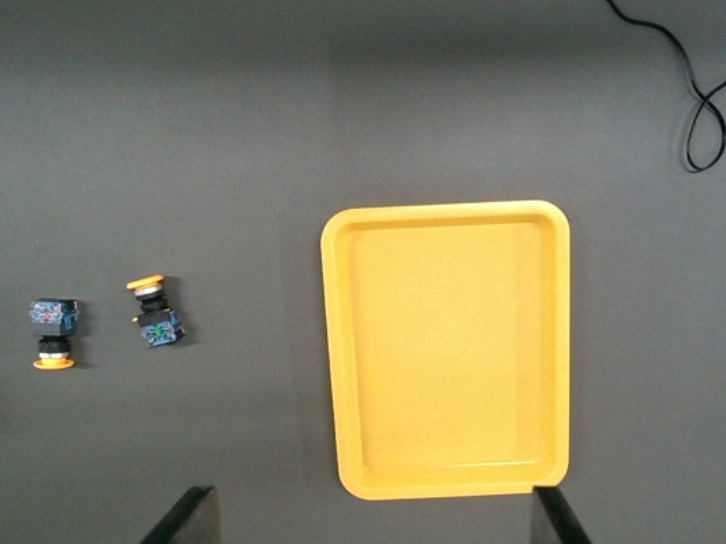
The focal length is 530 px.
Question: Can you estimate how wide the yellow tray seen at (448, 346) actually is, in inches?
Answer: Width-wise, the yellow tray seen at (448, 346) comes in at 10.5 in.

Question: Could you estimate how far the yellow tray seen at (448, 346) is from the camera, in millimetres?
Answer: The yellow tray seen at (448, 346) sits 614 mm from the camera.

